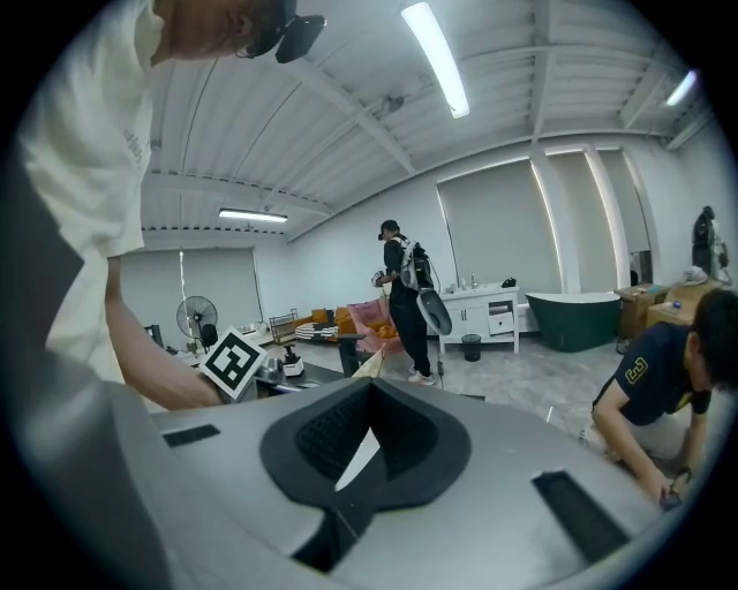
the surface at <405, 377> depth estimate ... 189.0 cm
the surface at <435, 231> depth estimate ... 269.4 cm
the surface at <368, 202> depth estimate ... 326.5 cm
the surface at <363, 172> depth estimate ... 259.6 cm
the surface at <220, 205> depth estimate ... 240.1 cm
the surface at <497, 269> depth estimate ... 225.5 cm
